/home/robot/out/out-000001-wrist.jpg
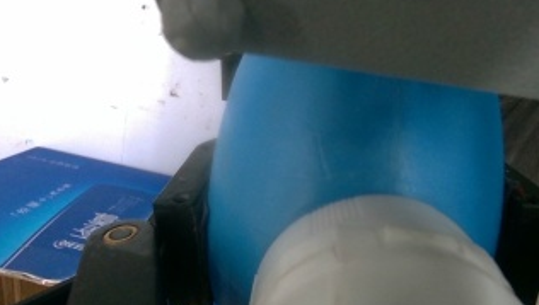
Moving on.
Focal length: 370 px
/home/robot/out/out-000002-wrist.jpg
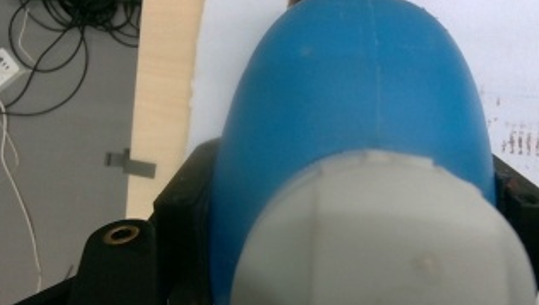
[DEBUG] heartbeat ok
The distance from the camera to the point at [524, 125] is 458mm.
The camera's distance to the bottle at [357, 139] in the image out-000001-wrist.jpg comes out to 70mm.
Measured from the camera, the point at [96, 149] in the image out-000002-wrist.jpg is 1234mm away.
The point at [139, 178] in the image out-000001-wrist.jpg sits 345mm from the camera.
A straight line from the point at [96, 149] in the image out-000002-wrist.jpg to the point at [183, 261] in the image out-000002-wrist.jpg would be 1264mm long.
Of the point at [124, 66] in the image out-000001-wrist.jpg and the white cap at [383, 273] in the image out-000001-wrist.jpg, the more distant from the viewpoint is the point at [124, 66] in the image out-000001-wrist.jpg.
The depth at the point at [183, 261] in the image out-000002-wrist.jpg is 89mm.
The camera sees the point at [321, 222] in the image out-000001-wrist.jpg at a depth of 63mm.
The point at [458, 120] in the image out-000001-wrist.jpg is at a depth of 72mm.
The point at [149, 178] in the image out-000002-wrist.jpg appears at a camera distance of 538mm.
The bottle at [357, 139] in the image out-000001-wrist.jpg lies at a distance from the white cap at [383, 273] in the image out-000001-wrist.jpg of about 27mm.
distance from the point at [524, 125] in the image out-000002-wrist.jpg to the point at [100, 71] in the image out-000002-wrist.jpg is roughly 1167mm
